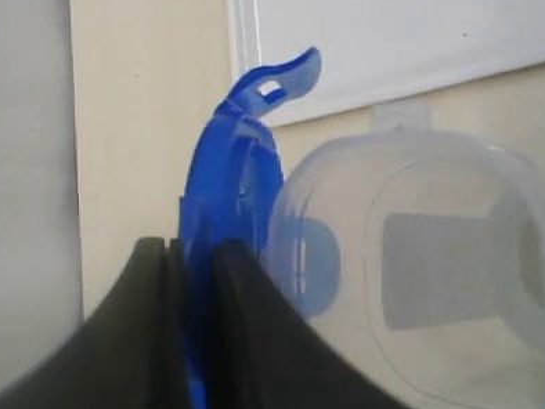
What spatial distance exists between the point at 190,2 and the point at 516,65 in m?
0.246

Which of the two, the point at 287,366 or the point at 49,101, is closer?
the point at 287,366

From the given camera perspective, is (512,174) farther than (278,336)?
Yes

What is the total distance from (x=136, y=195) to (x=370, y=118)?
0.221 metres

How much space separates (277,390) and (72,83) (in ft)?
1.848

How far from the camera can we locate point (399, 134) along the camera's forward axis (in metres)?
0.351

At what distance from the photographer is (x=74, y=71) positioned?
58.8cm

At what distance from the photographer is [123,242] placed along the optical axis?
533 millimetres

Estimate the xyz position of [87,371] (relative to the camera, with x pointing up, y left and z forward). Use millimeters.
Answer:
(-18, 20, 75)

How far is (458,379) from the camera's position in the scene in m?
0.342

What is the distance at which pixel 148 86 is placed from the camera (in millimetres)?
511

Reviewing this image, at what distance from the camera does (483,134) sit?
1.087ft

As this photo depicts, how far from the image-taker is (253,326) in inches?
3.54

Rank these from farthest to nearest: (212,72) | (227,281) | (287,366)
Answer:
1. (212,72)
2. (227,281)
3. (287,366)

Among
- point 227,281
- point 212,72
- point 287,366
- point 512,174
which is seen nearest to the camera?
point 287,366

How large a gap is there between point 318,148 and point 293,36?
73 mm

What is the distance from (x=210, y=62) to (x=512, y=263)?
0.239 meters

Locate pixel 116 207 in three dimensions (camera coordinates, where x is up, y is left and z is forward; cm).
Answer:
(-0.3, 12.5, 54.1)

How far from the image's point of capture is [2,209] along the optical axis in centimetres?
53.3

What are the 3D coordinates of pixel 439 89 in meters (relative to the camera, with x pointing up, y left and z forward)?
(0.058, -0.083, 0.347)

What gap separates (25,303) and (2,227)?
64 millimetres

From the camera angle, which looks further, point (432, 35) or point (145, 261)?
point (432, 35)

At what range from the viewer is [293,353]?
84 mm
